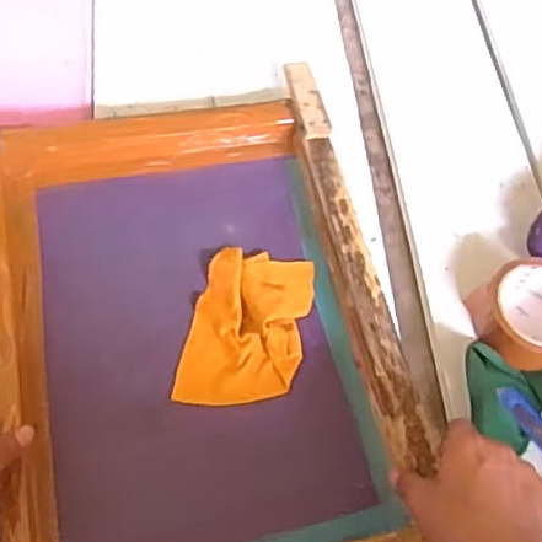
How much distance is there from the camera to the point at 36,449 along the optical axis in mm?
590

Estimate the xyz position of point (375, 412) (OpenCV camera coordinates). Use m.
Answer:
(0.089, 0.120, 0.633)

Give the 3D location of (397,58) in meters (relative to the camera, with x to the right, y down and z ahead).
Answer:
(0.145, -0.245, 0.819)

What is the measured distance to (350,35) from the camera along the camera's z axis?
2.717 ft

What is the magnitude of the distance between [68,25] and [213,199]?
0.267 meters

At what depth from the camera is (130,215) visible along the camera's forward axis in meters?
0.715

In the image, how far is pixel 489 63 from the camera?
82.0cm

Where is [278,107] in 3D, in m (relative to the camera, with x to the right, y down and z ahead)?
(0.007, -0.169, 0.733)

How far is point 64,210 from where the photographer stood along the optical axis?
2.271 feet

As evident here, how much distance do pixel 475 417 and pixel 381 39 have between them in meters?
0.439

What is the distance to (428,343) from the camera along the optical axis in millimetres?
702

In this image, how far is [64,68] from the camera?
30.06 inches

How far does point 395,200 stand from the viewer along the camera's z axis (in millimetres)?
755

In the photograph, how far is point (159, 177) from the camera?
0.718 m

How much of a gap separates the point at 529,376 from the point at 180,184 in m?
0.379
